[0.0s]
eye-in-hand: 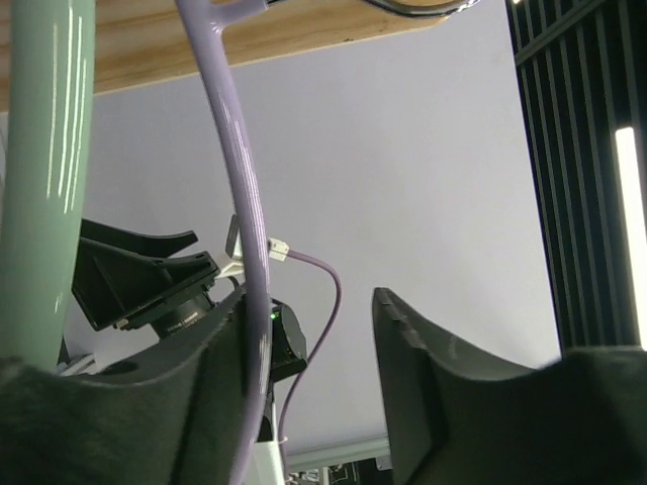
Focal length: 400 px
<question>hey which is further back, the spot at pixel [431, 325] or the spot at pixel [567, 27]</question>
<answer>spot at pixel [567, 27]</answer>
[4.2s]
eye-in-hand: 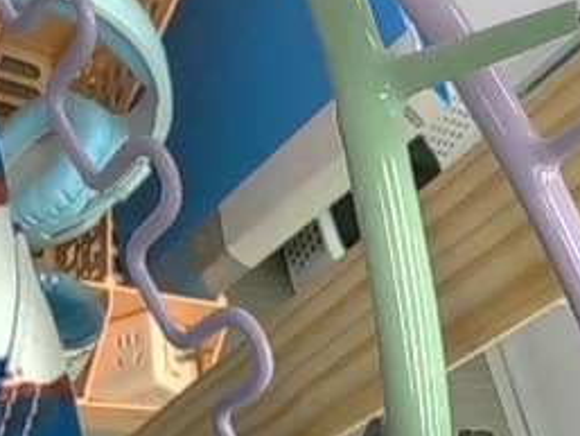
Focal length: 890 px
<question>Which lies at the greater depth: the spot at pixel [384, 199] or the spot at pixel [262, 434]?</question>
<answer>spot at pixel [262, 434]</answer>
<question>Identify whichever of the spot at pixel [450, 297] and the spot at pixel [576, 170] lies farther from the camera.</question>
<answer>spot at pixel [450, 297]</answer>
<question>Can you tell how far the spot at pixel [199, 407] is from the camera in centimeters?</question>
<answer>33.0</answer>
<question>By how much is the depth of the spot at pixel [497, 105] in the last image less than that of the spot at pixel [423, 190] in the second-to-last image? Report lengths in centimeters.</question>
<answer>61.6</answer>
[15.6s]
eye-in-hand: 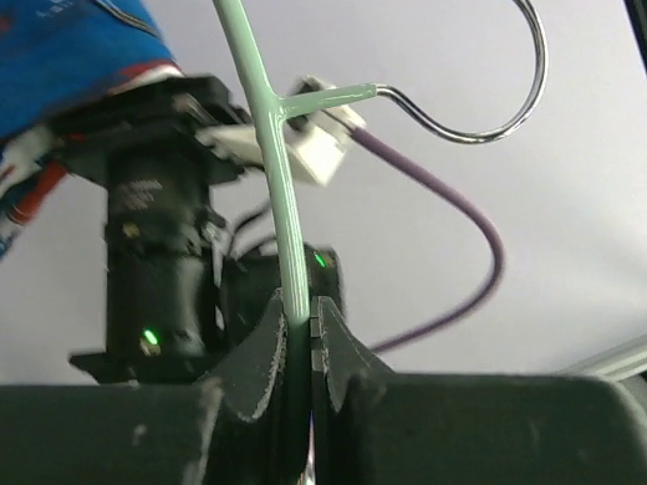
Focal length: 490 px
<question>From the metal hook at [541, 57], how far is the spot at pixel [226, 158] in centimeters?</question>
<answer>46.1</answer>
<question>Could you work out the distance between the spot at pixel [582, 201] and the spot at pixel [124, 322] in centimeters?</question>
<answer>58.6</answer>
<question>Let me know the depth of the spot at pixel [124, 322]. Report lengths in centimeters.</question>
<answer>23.3</answer>
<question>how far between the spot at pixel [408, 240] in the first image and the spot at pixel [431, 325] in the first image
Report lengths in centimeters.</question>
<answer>68.5</answer>
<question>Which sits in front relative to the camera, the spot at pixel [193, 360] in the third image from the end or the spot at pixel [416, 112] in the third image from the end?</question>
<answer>spot at pixel [193, 360] in the third image from the end</answer>
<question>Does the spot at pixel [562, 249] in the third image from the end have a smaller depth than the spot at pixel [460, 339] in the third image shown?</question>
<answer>no</answer>
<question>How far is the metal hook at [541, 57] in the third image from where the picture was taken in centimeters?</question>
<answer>56.6</answer>
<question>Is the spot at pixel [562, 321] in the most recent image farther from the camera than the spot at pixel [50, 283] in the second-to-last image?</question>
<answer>yes</answer>
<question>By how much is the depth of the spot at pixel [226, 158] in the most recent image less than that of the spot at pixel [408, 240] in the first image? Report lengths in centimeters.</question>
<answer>50.6</answer>
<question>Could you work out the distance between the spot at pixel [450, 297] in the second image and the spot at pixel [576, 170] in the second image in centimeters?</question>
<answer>5.2</answer>
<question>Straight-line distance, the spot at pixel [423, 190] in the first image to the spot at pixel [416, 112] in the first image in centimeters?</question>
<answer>14.9</answer>
